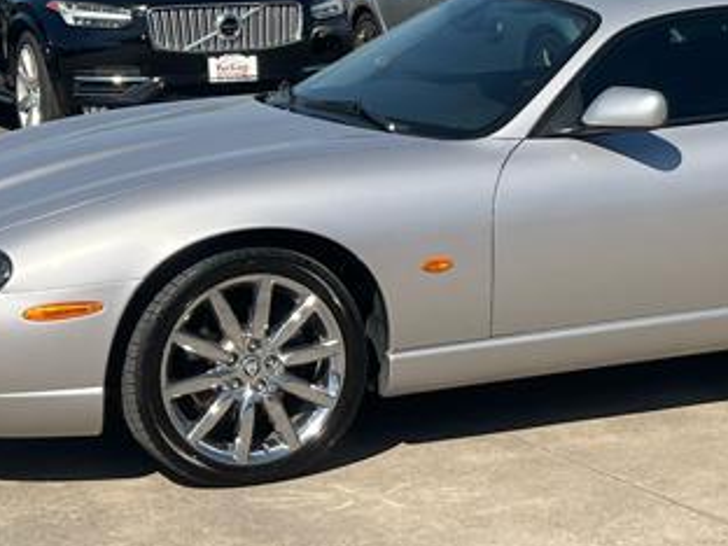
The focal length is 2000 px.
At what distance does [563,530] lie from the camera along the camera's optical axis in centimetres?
527

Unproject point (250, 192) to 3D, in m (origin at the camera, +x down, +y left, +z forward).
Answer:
(-0.23, 0.32, 5.68)

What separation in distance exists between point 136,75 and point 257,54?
2.38 feet

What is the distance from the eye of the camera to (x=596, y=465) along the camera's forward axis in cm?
585

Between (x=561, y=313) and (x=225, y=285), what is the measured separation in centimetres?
104

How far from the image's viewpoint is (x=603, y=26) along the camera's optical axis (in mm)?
6274

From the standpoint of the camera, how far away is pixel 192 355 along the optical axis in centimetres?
568

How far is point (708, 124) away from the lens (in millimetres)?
6204

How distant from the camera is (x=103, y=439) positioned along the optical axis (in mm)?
6240

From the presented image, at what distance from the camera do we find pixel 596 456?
5.94 metres

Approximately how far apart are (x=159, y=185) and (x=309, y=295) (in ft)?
1.73

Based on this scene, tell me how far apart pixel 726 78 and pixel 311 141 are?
137 centimetres

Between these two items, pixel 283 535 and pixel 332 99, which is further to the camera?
pixel 332 99

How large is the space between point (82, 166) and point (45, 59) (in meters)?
5.89

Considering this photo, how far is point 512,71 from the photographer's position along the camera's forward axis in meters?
6.34

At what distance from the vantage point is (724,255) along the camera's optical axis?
6132 millimetres

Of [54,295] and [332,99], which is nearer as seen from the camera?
[54,295]

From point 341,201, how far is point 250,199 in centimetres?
27

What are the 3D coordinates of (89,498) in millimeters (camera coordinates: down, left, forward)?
(629, 765, 5706)

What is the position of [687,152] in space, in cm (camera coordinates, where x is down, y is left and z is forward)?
(-37, -100, 610)
